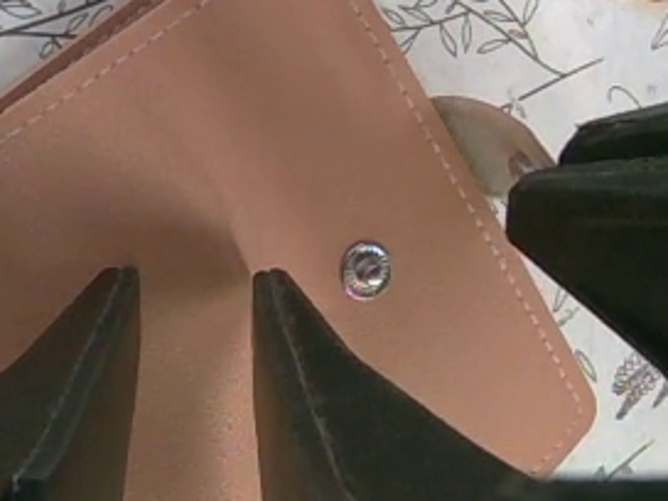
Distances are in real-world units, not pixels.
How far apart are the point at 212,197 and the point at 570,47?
87 mm

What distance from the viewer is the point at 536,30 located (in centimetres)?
20.1

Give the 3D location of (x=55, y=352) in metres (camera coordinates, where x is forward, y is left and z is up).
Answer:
(0.108, 0.029, -0.010)

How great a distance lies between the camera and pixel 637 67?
0.22 meters

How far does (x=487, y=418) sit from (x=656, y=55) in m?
0.09

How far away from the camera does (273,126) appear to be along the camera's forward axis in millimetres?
157

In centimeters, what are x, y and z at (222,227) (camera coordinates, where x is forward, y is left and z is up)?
(15.5, 1.7, 0.4)

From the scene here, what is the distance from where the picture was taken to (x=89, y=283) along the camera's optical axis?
0.15 meters

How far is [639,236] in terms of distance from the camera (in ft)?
0.41

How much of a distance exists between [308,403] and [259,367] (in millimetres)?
53

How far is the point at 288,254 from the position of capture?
161mm

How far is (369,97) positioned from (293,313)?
5.2 cm

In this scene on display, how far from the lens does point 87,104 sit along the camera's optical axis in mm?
143

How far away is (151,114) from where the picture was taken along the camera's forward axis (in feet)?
0.48

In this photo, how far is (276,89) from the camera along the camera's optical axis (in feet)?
0.51

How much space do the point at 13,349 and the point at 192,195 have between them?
3.3 cm

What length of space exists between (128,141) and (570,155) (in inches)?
2.46

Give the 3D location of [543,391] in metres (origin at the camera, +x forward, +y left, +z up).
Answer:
(0.187, -0.035, -0.024)
